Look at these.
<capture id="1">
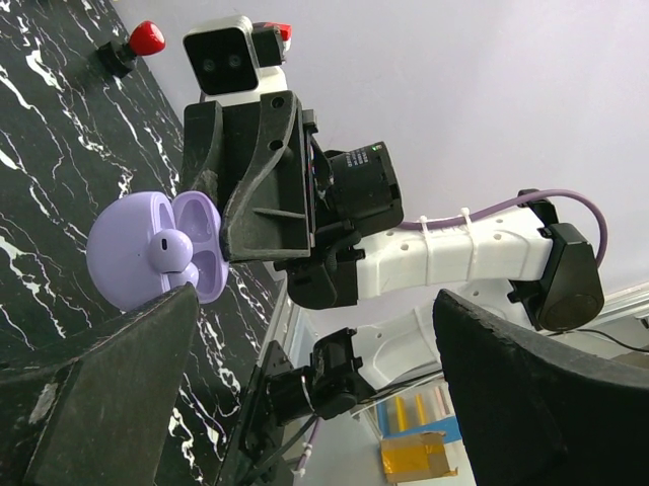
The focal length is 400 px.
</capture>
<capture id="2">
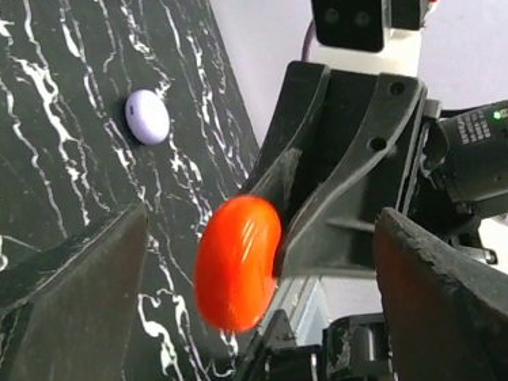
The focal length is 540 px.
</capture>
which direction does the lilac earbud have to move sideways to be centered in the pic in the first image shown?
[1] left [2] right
2
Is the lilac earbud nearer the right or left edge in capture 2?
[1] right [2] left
2
